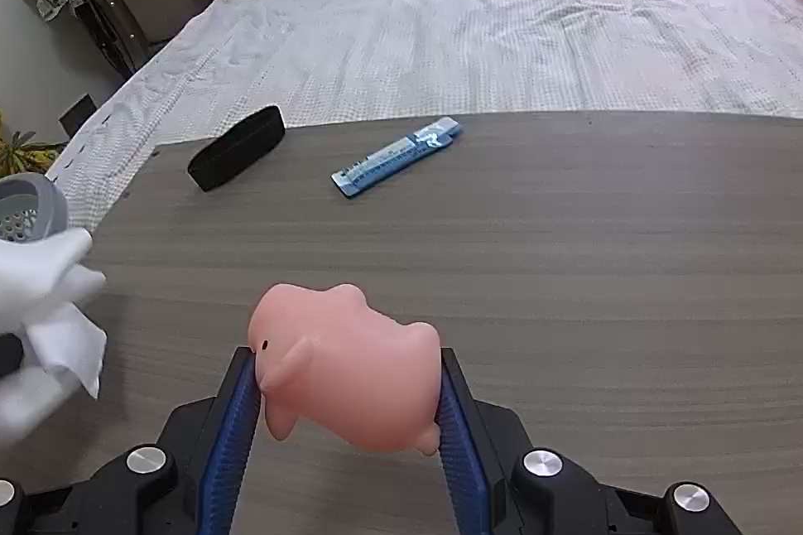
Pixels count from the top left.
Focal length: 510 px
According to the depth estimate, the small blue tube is 295 mm from the camera.
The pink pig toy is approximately 39 mm in width.
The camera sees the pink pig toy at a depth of 100 mm.
